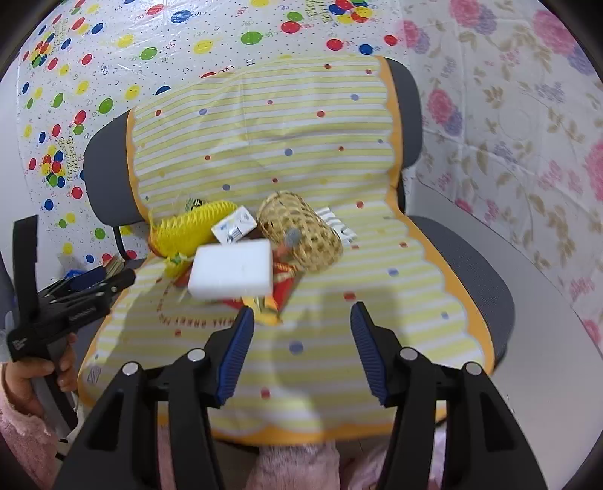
- Depth of the surface at [184, 225] from the viewer?
Options: 20 centimetres | 31 centimetres
- 31 centimetres
- Of the two, the surface at [413, 413] and the surface at [203, 302], which one is farther back?
Options: the surface at [413, 413] | the surface at [203, 302]
- the surface at [203, 302]
- Estimate, in the real 3D scene, the distance from the surface at [244, 319] to the surface at [410, 71].
Options: 81 centimetres | 39 centimetres | 19 centimetres
- 81 centimetres
- Report the point-to-point distance between the surface at [413, 413] and the surface at [410, 317].
Options: 11 centimetres | 6 centimetres | 3 centimetres | 22 centimetres
- 22 centimetres
